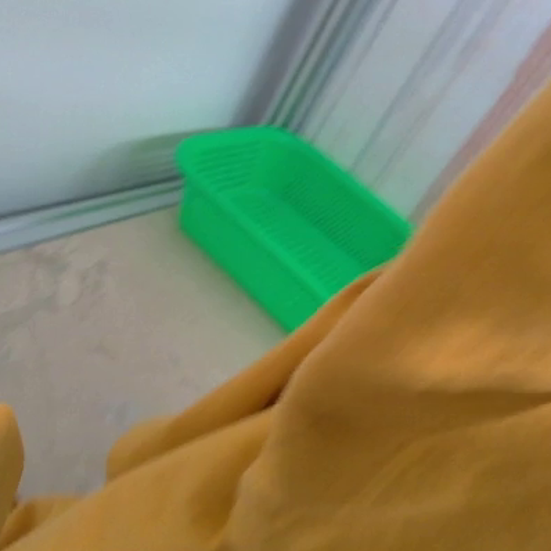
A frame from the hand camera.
the fabric near <452, 338> left-right relation to gripper: right
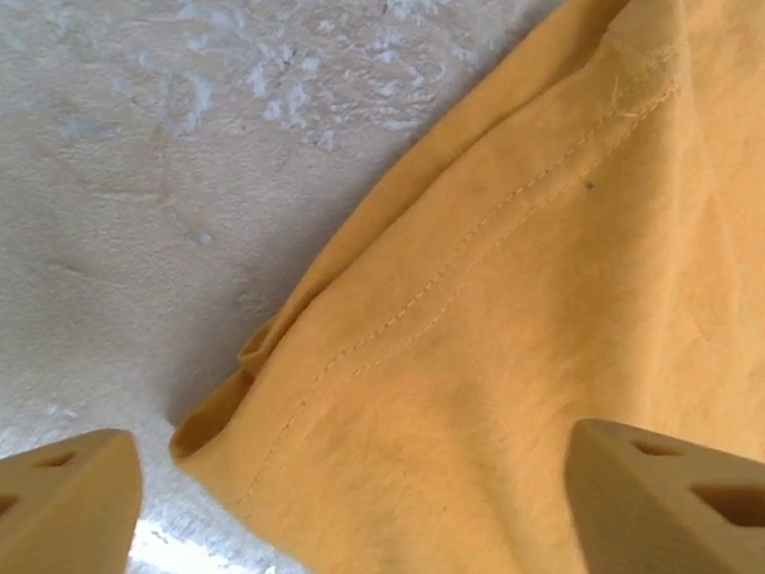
the fabric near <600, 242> left-right relation to gripper: right
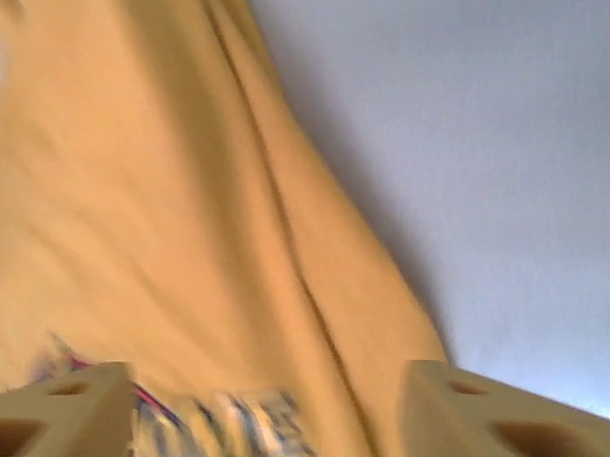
the cloth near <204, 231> left-right relation to gripper: left
